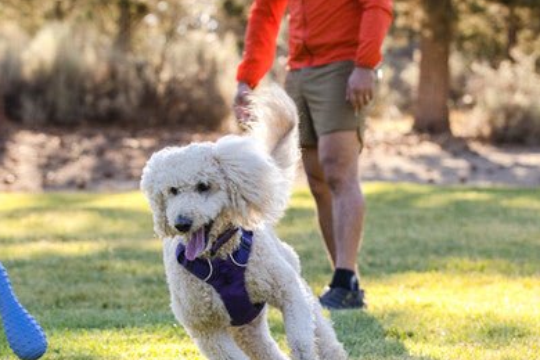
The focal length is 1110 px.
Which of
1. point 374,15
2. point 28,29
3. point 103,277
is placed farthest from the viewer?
point 28,29

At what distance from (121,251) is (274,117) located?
13.7ft

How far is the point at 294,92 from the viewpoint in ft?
20.8

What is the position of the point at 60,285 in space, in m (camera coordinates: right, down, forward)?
(-1.38, 0.70, 7.33)

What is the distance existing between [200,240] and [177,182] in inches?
8.9

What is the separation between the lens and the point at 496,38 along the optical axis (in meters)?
22.0

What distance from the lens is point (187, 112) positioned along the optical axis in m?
17.4

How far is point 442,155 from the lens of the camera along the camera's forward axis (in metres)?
16.0

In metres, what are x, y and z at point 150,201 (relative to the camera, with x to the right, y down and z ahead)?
(-0.45, 0.08, 4.16)

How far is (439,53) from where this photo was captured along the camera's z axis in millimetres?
17943

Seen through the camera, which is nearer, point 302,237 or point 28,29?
point 302,237

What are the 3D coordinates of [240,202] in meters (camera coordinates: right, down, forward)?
(-0.11, 0.08, 4.07)

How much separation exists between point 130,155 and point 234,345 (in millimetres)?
10635

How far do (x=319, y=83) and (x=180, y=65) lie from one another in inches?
453

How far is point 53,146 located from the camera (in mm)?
14978

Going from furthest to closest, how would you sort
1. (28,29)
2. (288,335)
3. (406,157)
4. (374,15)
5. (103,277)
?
(28,29) > (406,157) > (103,277) > (374,15) > (288,335)

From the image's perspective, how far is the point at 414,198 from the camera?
1170 centimetres

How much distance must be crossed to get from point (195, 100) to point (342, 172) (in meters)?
11.3

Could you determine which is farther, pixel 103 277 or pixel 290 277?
pixel 103 277

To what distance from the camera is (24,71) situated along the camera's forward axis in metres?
17.3

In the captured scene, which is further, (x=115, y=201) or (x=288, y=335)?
(x=115, y=201)

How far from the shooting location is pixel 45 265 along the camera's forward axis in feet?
26.5

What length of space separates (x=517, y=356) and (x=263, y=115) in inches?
63.7
